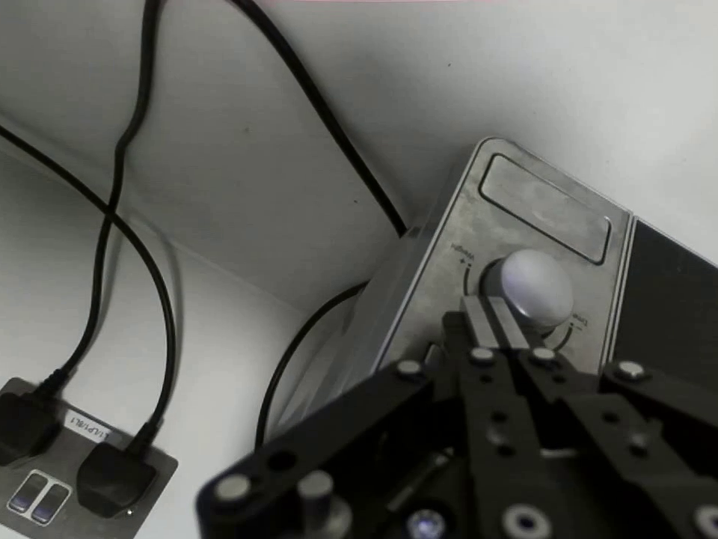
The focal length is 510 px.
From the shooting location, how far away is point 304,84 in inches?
10.42

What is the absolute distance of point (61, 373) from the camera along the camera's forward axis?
1.351 ft

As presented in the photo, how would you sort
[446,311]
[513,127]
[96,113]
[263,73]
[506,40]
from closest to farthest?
[446,311], [506,40], [513,127], [263,73], [96,113]

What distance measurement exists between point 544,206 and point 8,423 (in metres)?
0.395

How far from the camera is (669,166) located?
21.8cm

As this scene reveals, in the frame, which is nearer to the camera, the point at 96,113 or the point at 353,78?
the point at 353,78

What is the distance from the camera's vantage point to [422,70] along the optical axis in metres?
0.233

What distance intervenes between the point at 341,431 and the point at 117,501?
0.353 m

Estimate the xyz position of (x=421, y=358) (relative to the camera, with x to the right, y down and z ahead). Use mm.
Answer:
(20, 29, 166)

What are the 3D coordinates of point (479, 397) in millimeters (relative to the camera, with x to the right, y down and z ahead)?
(24, 26, 102)

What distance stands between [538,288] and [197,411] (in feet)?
1.127

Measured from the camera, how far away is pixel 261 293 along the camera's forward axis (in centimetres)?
48.6

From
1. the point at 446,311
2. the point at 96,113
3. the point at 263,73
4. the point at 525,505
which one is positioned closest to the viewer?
the point at 525,505

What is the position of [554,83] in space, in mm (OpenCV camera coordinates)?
(82, -78, 211)

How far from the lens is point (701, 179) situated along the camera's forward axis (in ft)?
0.708

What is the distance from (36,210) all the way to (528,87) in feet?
1.417

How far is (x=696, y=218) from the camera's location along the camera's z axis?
9.13 inches

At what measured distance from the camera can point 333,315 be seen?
0.457m

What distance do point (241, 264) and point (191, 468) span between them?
0.173 metres

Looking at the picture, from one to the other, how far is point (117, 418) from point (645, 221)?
1.311ft

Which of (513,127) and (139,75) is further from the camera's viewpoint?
(139,75)

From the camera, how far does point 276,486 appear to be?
0.277 feet
